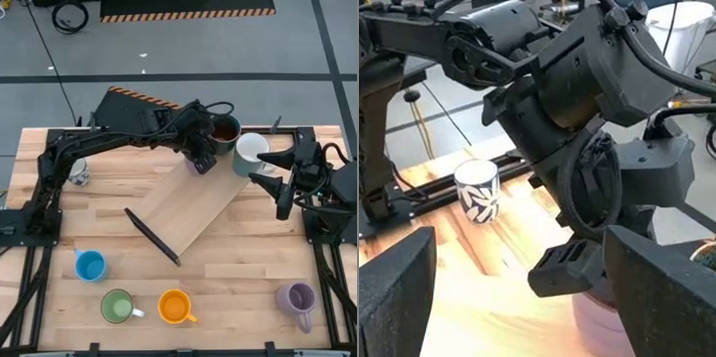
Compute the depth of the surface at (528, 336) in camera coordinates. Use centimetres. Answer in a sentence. The range from the camera to the surface at (528, 336) is 42.0 centimetres.
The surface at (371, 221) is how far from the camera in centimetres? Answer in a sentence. Looking through the camera, the surface at (371, 221) is about 73.9 centimetres away.
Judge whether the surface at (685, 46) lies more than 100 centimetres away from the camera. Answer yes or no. Yes
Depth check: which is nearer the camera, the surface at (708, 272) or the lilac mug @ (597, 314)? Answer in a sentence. In the depth comparison of the surface at (708, 272) and the lilac mug @ (597, 314), the closer one is the surface at (708, 272).
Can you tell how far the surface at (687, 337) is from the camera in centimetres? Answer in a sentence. The photo places the surface at (687, 337) at a depth of 7.4 centimetres.
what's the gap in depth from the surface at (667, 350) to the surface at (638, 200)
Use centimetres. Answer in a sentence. The extra depth of the surface at (638, 200) over the surface at (667, 350) is 22.4 centimetres.
